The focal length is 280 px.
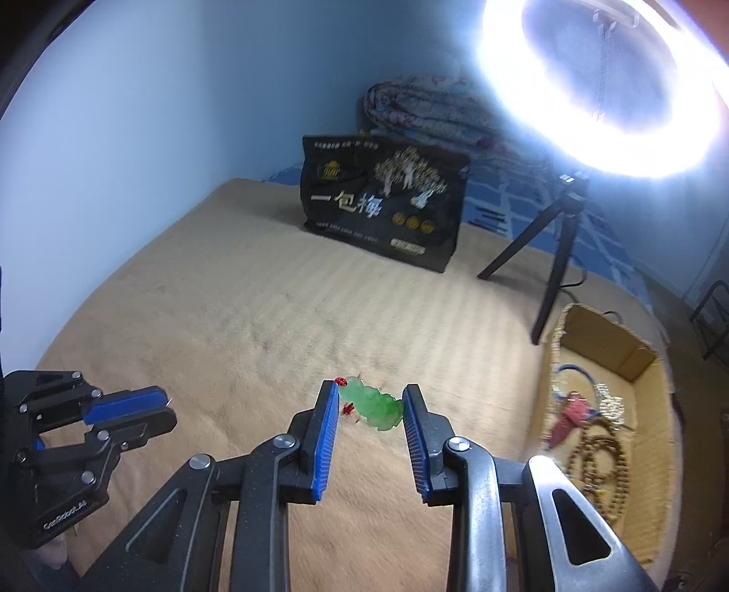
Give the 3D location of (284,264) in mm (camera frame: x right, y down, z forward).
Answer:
(-113, -71, 369)

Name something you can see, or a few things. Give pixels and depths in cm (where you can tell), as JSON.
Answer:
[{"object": "green jade pendant", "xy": [374, 404], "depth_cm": 12.4}, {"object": "box", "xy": [638, 359]}]

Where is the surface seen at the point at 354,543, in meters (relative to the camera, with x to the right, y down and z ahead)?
(-0.009, 0.168, 0.157)

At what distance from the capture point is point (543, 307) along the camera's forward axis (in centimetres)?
28.3

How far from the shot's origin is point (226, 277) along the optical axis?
13.74 inches

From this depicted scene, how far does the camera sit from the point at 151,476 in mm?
169

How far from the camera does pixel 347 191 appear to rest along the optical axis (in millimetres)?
371

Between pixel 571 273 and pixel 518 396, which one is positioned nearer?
pixel 518 396

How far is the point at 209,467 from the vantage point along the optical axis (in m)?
0.062

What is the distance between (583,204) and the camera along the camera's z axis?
0.725 ft

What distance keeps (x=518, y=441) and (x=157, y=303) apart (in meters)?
0.461

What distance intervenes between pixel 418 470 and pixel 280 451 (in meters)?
0.042

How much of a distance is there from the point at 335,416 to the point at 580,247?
66.0cm

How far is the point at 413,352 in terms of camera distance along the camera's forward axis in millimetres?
279

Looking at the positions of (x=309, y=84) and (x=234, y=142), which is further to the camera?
(x=309, y=84)

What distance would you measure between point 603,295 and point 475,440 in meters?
0.380

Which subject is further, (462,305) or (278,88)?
(278,88)

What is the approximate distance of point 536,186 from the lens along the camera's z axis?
0.738 meters
